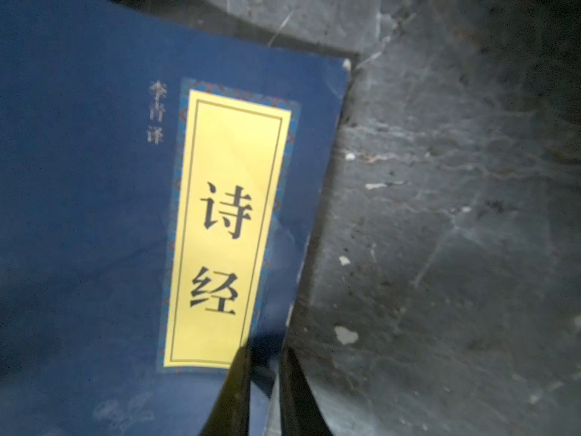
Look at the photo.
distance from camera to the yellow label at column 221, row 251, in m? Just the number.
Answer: 0.080
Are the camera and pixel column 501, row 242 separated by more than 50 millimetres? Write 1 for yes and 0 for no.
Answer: 1
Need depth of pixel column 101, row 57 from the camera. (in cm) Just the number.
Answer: 6.4
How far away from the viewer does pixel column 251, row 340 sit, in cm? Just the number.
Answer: 8.9
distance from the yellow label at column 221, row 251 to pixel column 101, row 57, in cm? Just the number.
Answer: 6.3
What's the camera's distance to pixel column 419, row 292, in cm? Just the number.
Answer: 8.5
